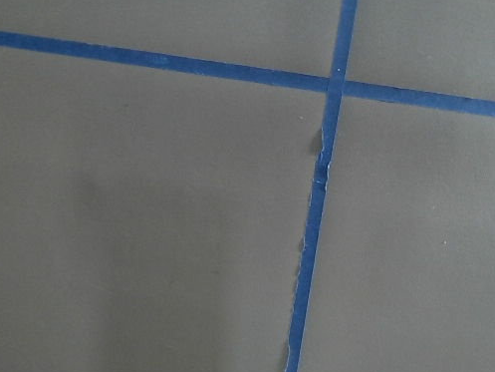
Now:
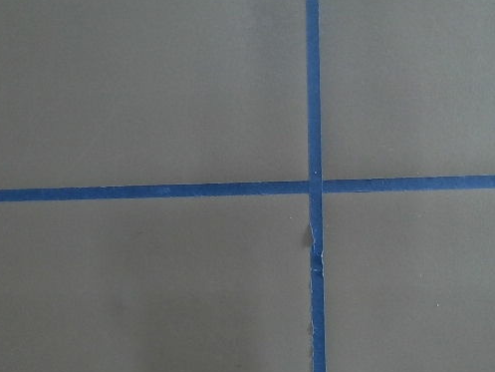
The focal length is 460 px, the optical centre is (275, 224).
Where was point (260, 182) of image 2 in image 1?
[273, 69]
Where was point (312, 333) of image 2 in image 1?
[302, 250]
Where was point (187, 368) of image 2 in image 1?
[159, 266]
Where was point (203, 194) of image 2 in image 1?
[205, 73]
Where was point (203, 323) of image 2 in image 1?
[183, 220]
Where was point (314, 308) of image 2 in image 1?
[309, 224]
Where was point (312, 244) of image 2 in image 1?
[319, 152]
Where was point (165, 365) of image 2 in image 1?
[135, 259]
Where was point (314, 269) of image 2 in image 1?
[317, 181]
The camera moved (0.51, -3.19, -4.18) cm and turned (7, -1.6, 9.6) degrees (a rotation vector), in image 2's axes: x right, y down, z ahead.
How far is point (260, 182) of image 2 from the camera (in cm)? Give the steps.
In image 1: (273, 69)
Lens distortion: small
With the camera's turn undone = (273, 69) rotated by (-7, 1.6, -9.6) degrees = (265, 131)
Disparity in y = 131 - 182 = -51 px
Pixels from centre = 131 - 224 = -93 px
Depth = (focal length * move down - pixels from centre * move ahead) / disparity = (460 * (-3.19) - (-93) * (-4.18)) / (-51) = (-1467.4 - 388.74) / (-51) = -1856.14 / (-51) = 36.4 cm
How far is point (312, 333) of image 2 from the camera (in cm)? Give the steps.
In image 1: (302, 250)
Lens distortion: small
With the camera's turn undone = (302, 250) rotated by (-7, 1.6, -9.6) degrees = (324, 301)
Disparity in y = 301 - 333 = -32 px
Pixels from centre = 301 - 224 = 77 px
Depth = (focal length * move down - pixels from centre * move ahead) / disparity = (460 * (-3.19) - 77 * (-4.18)) / (-32) = (-1467.4 - (-321.86)) / (-32) = -1145.54 / (-32) = 35.8 cm
